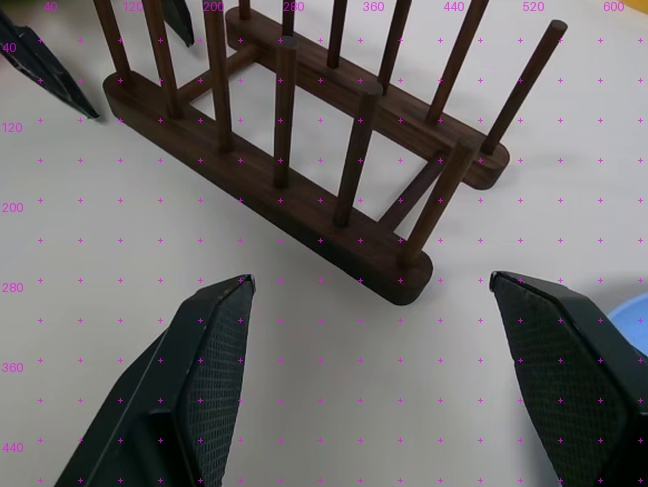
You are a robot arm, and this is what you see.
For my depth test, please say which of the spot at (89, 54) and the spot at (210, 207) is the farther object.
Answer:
The spot at (89, 54).
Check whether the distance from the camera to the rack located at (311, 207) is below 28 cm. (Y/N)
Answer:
Y.
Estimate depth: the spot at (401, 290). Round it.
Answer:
Around 20 cm.
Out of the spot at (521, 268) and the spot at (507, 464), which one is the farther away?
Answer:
The spot at (521, 268).
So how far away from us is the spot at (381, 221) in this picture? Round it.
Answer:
Around 22 cm.
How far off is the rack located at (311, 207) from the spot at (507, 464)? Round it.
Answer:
Around 14 cm.
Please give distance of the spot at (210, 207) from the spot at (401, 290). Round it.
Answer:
Around 11 cm.
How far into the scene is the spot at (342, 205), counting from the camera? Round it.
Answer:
Around 20 cm.
